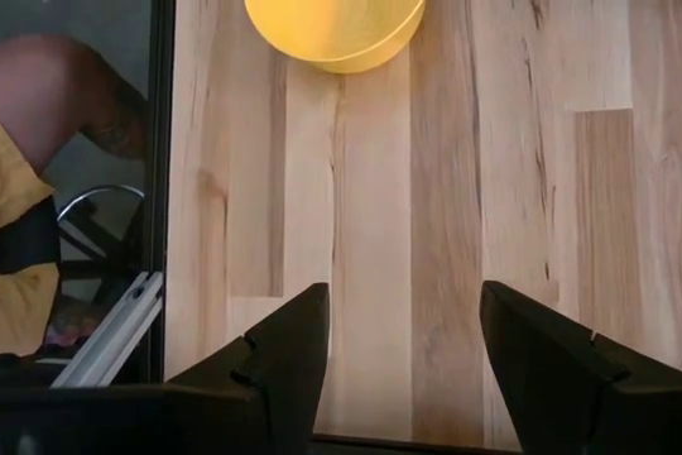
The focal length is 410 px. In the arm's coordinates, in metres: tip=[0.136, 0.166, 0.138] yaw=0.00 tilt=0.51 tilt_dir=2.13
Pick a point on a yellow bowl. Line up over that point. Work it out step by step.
Yellow bowl: pixel (345, 36)
Going straight down, the gripper lands at: (458, 274)
Error right in the picture ≈ -0.073 m
Error up in the picture ≈ 0.162 m
Picture right, in the arm's axes = (cos(yaw), sin(yaw)) = (cos(0.00), sin(0.00)) = (1.000, 0.000)
Picture up, in the arm's axes = (-sin(yaw), cos(yaw)) = (0.000, 1.000)
Move = error right * picture right + error up * picture up = -0.073 * (1.000, 0.000) + 0.162 * (0.000, 1.000) = (-0.073, 0.162) m
New position = tip + move = (0.136, 0.166) + (-0.073, 0.162) = (0.063, 0.328) m
Length of the move = sqrt((-0.073)^2 + 0.162^2) = 0.178 m
Lined up already (within 0.02 m)? 0.178 >= 0.02, so no
